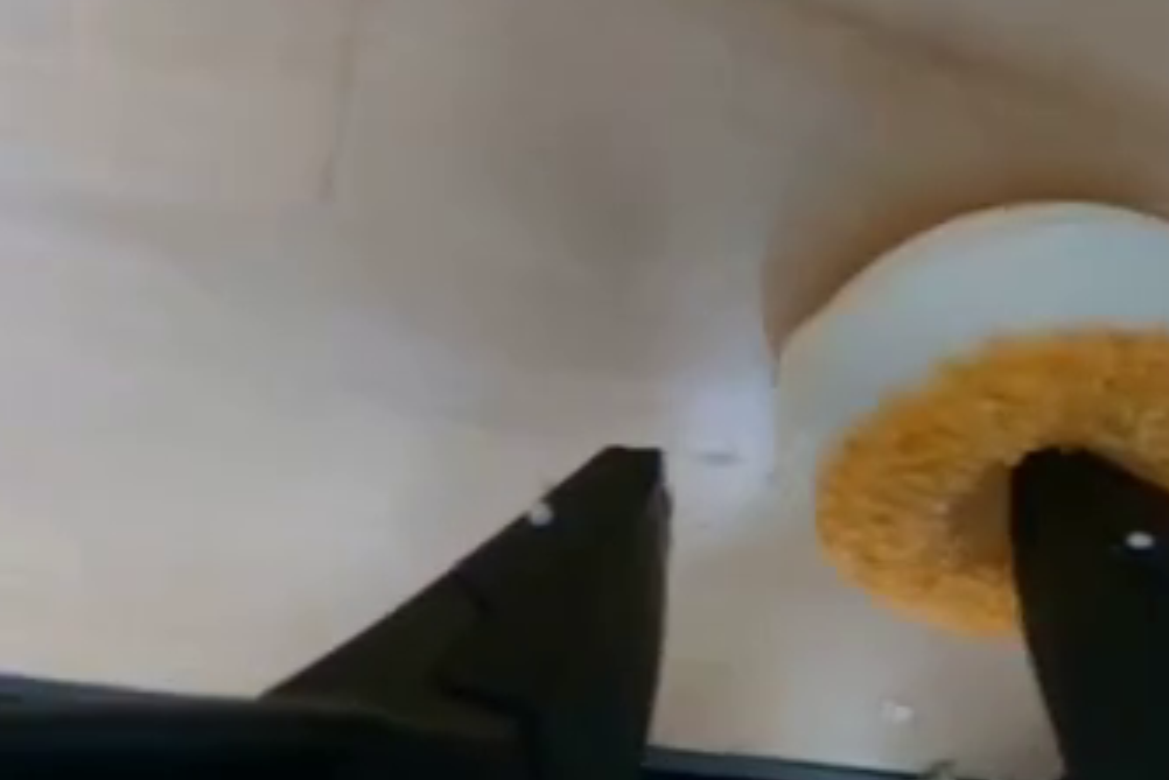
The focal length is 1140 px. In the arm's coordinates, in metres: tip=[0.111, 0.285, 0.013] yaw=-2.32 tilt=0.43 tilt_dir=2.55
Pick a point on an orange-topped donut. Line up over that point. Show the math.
Orange-topped donut: pixel (1048, 428)
Spot straight below the gripper: (845, 478)
Gap right in the image ≈ 0.017 m
Gap up in the image ≈ 0.011 m
Image right, in the arm's axes = (cos(yaw), sin(yaw)) = (cos(-2.32), sin(-2.32)) = (-0.681, -0.732)
Image up, in the arm's axes = (-sin(yaw), cos(yaw)) = (0.732, -0.681)
Move = gap right * image right + gap up * image up = 0.017 * (-0.681, -0.732) + 0.011 * (0.732, -0.681) = (-0.004, -0.020) m
Target = tip + move = (0.111, 0.285) + (-0.004, -0.020) = (0.107, 0.265) m
Length of the move = sqrt((-0.004)^2 + (-0.020)^2) = 0.02040 m
Lined up already (within 0.02 m)? 0.02040 >= 0.02, so no
